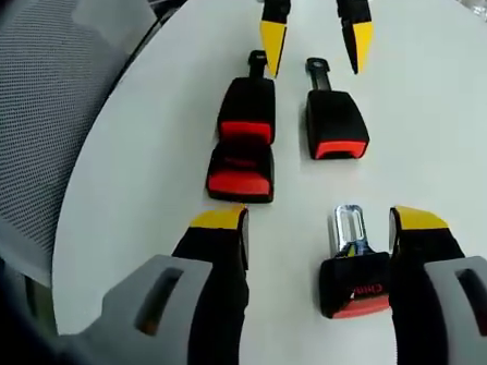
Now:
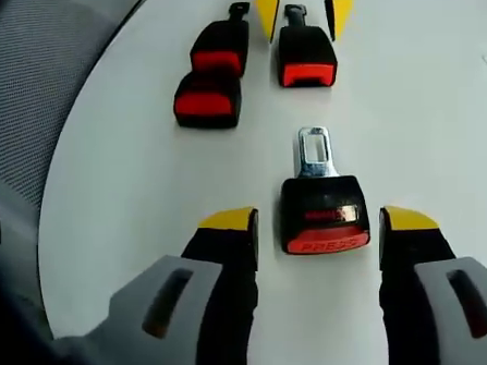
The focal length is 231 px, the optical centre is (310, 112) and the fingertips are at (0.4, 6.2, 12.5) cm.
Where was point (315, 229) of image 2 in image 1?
[352, 301]
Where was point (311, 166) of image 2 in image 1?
[346, 244]
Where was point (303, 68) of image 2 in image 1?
[336, 144]
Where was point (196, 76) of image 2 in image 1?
[228, 150]
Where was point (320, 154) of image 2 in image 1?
[354, 231]
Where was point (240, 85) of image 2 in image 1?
[272, 157]
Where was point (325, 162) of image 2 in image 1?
[359, 240]
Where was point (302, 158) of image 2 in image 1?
[338, 236]
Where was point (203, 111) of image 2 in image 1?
[239, 190]
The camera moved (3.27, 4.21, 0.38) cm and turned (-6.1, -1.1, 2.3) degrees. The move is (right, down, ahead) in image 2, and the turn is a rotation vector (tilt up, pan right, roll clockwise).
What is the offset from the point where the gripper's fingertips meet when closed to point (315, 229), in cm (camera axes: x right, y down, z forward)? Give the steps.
Match in image 1: (352, 301)
Lens distortion: too large to triangulate
Depth by eye ≈ 11.0 cm
Right of the camera ≈ 0.3 cm
Down from the camera ≈ 6.2 cm
Offset = (right, down, depth) - fingertips = (0.3, 6.2, 11.0) - (0.4, 6.2, 12.5) = (-0.1, 0.0, -1.5) cm
Between the fingers? yes
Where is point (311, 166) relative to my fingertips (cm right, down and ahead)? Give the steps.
Match in image 1: (346, 244)
Lens distortion: too large to triangulate
Depth by eye ≈ 15.1 cm
Right of the camera = (x - centre x) × depth / focal length = (311 - 310) × 15.1 / 231 = 0.1 cm
Down from the camera = (y - centre y) × depth / focal length = (166 - 112) × 15.1 / 231 = 3.5 cm
Offset = (right, down, depth) - fingertips = (0.1, 3.5, 15.1) - (0.4, 6.2, 12.5) = (-0.3, -2.7, 2.6) cm
Between the fingers? no
